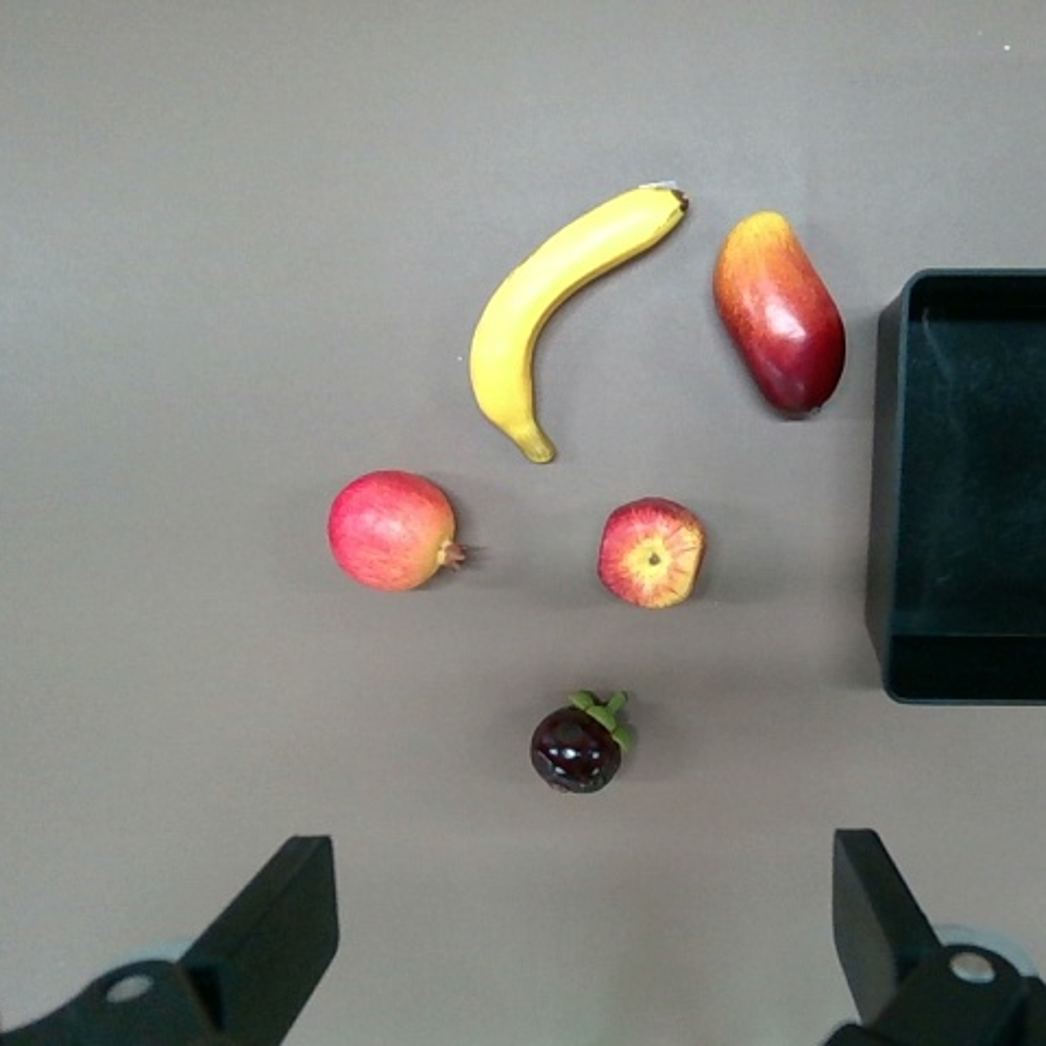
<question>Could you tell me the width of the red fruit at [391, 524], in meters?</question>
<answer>About 0.075 m across.</answer>
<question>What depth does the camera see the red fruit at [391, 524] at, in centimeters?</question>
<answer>Approximately 51.1 cm.</answer>
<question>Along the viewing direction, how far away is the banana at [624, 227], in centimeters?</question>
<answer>That's 50.7 cm.</answer>
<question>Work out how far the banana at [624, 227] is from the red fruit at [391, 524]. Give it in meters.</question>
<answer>About 0.227 m.</answer>
